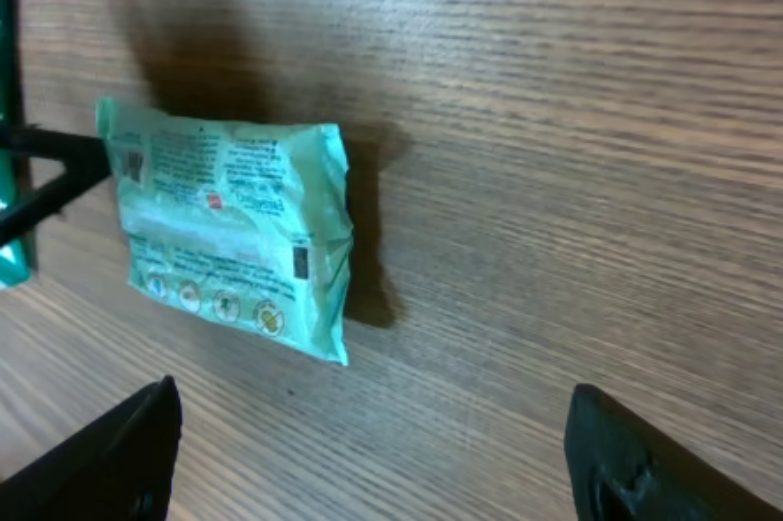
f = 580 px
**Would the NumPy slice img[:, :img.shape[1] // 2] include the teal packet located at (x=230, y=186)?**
yes

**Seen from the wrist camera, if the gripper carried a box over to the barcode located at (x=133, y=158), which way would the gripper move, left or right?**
left

